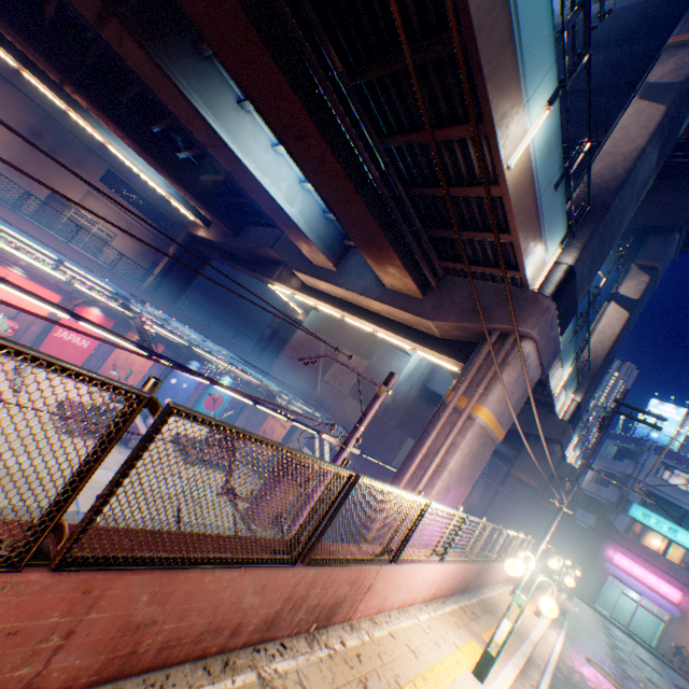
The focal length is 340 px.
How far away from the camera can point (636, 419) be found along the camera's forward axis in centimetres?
1431

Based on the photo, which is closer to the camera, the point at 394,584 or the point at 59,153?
the point at 394,584

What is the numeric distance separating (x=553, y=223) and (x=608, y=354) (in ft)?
53.9

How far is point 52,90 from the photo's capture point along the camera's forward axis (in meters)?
20.2

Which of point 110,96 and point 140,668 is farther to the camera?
point 110,96

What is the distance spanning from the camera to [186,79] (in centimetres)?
1074

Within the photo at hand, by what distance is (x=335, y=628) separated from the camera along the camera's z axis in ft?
16.6

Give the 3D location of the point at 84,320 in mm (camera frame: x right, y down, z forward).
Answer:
(-7270, -677, 9633)

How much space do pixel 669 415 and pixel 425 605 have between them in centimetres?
4053

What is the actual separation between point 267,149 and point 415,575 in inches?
560

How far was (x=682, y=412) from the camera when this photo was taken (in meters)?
33.9

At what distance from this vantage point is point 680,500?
30.3m

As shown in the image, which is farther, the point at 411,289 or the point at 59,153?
the point at 59,153

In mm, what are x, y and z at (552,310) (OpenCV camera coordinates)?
(6916, -1126, 11438)

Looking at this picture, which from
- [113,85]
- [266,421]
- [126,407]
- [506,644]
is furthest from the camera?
[266,421]

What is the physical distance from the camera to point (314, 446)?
24.6m

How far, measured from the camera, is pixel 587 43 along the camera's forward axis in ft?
27.1

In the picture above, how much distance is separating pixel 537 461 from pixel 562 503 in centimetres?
919

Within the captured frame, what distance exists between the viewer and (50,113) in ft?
103

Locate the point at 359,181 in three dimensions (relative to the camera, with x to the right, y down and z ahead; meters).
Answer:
(0.41, -4.60, 9.73)

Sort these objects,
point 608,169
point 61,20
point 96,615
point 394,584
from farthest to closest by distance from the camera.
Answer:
point 61,20, point 608,169, point 394,584, point 96,615

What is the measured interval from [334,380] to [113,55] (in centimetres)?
2199

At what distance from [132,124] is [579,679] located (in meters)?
30.4
